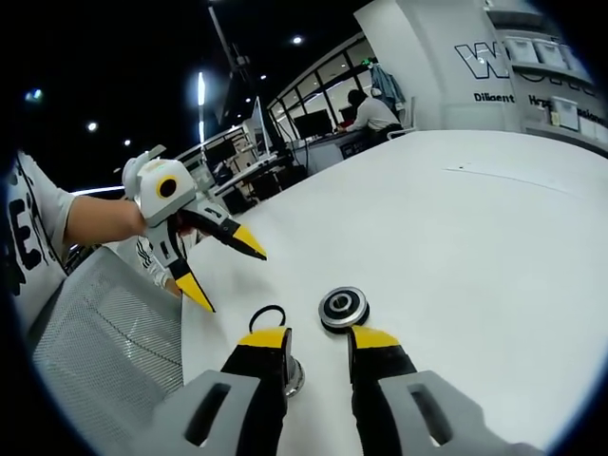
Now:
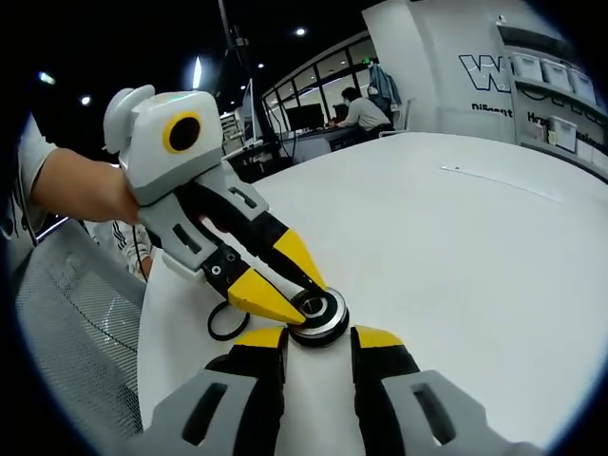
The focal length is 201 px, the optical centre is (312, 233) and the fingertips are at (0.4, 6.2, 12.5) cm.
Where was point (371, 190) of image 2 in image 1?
[381, 198]
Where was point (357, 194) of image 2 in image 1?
[369, 203]
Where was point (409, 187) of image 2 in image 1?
[416, 192]
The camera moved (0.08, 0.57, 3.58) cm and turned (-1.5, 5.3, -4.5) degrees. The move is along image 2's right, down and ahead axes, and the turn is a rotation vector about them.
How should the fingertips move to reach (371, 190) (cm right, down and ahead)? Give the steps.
Same point in image 1: (381, 198)
Lens distortion: small
Corrected for the turn = (381, 198) rotated by (1.5, -5.3, 4.5) degrees = (364, 198)
Shift in y = 198 - 190 = 8 px, too small to triangulate
Depth by eye ≈ 31.4 cm
Right of the camera ≈ 9.7 cm
Down from the camera ≈ -7.0 cm
Offset = (right, down, depth) - fingertips = (9.7, -7.0, 31.4) - (0.4, 6.2, 12.5) = (9.3, -13.2, 18.9) cm
If I closed now, would that point be between the fingertips? no
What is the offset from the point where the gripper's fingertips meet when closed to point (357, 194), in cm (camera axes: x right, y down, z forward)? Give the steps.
Same point in image 1: (369, 203)
Lens distortion: small
Corrected for the turn = (369, 203) rotated by (1.5, -5.3, 4.5) degrees = (352, 202)
Shift in y = 202 - 194 = 8 px, too small to triangulate
Depth by eye ≈ 31.6 cm
Right of the camera ≈ 7.3 cm
Down from the camera ≈ -6.3 cm
Offset = (right, down, depth) - fingertips = (7.3, -6.3, 31.6) - (0.4, 6.2, 12.5) = (6.9, -12.5, 19.1) cm
If I closed now, would that point be between the fingertips? no
